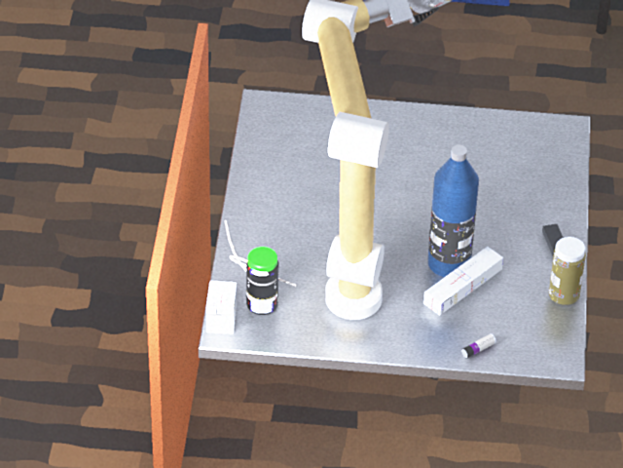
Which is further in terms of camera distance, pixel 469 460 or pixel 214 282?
pixel 469 460

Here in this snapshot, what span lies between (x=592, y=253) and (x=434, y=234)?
3.695ft

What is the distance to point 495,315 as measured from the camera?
478.2 centimetres

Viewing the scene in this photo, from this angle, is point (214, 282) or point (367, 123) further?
point (214, 282)

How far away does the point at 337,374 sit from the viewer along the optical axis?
218.08 inches

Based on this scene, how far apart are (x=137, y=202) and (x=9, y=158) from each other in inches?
14.14

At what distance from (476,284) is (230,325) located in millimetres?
506

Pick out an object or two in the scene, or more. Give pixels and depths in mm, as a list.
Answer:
- bottle (453, 214): 4723 mm
- box (463, 281): 4797 mm

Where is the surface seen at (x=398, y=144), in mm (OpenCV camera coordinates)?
(185, -189, 5121)

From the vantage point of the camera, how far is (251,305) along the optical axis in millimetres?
4754

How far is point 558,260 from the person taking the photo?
15.504 feet

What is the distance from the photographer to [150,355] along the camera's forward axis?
185.79 inches

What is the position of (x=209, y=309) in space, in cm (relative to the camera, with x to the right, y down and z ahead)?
(-19.7, 14.6, 468.7)

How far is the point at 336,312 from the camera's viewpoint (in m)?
4.766

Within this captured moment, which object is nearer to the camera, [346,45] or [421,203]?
[346,45]

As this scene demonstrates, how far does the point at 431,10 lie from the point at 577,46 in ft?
5.073

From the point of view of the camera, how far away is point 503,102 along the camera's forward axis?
20.341 ft

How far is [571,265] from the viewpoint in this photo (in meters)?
4.718
